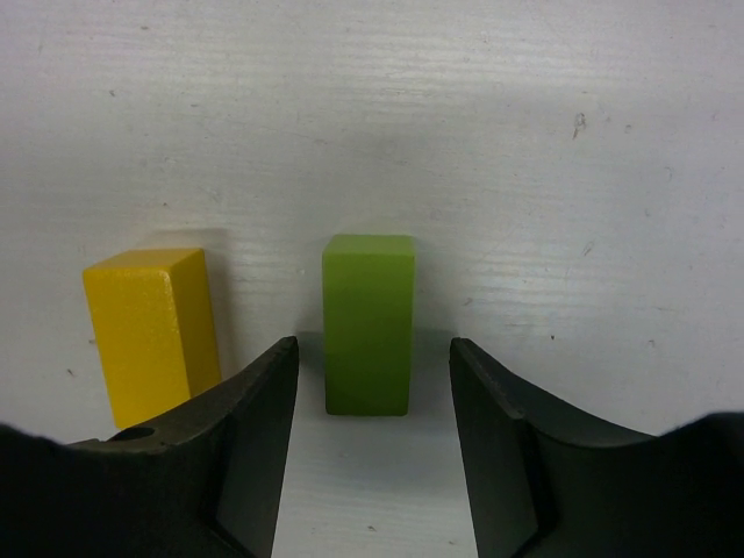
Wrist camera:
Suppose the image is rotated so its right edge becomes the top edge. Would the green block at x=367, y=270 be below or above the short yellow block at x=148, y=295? above
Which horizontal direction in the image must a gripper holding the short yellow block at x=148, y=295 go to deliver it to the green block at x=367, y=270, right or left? right
